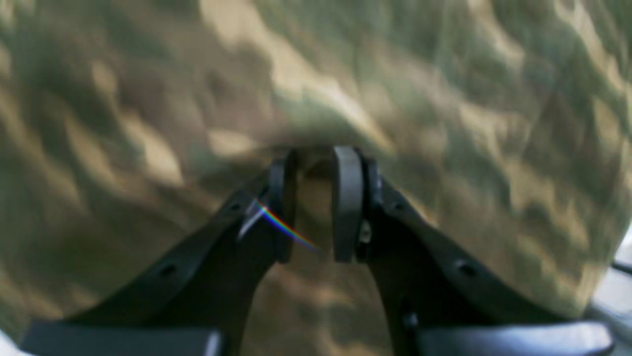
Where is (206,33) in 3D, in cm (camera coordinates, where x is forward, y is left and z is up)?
(10.1, 4.3, 5.6)

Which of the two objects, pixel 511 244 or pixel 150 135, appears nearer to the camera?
pixel 150 135

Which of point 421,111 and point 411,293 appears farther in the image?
point 421,111

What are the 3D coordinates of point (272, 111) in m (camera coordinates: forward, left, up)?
(0.115, 0.021, 0.030)

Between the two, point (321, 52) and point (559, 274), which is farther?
point (559, 274)

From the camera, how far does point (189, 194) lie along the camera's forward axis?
0.119 m

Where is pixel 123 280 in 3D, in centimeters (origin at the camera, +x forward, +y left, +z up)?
(12.2, 9.1, -4.5)

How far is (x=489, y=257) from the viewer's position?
15.2 cm

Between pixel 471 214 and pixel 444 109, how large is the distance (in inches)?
2.32

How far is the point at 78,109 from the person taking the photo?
0.101 meters

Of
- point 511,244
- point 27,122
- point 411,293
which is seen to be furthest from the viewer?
point 511,244

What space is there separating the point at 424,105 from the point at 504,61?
4.4 centimetres

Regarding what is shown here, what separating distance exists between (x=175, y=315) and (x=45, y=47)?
111mm

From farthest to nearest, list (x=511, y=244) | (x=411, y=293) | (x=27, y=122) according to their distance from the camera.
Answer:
(x=511, y=244)
(x=27, y=122)
(x=411, y=293)

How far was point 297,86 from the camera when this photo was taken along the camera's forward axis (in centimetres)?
11.3

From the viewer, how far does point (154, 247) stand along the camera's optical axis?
0.122m

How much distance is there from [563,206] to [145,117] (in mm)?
212

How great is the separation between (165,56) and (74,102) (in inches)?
1.52

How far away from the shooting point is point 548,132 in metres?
0.137

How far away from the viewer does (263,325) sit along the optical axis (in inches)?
5.30

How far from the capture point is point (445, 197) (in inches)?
5.44

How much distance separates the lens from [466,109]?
0.127 m

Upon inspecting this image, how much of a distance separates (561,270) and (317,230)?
15.2 centimetres
